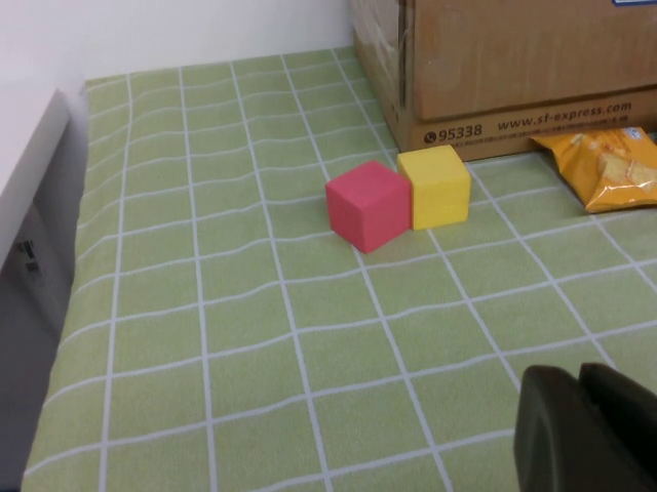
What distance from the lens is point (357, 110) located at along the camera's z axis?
0.540m

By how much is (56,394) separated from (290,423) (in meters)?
0.129

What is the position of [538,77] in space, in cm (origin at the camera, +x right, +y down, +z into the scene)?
(14.1, -11.7, 41.2)

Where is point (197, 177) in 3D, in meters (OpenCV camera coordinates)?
(-0.098, -0.059, 0.479)

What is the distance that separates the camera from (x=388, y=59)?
44.9cm

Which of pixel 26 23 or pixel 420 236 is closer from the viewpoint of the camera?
pixel 420 236

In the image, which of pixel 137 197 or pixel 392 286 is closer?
pixel 392 286

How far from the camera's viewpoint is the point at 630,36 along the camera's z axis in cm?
40.0

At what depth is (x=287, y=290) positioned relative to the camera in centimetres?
37.2

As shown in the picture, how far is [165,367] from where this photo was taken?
0.334 metres

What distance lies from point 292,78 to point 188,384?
1.210 ft

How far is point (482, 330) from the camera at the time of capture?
334mm

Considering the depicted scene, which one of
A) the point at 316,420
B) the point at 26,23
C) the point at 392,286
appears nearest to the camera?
the point at 316,420

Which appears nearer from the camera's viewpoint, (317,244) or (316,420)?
(316,420)

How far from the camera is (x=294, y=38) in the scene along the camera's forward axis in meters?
0.638

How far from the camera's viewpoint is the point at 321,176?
1.525ft

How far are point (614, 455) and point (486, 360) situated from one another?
0.245 m

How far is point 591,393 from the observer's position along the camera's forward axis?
99 mm

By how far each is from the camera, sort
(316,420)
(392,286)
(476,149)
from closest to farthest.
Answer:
(316,420), (392,286), (476,149)

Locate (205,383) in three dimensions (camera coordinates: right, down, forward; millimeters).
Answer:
(-62, 68, 324)

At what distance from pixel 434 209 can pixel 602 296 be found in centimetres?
11.0

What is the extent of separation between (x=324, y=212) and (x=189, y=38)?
0.304m

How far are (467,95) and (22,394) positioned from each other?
762mm
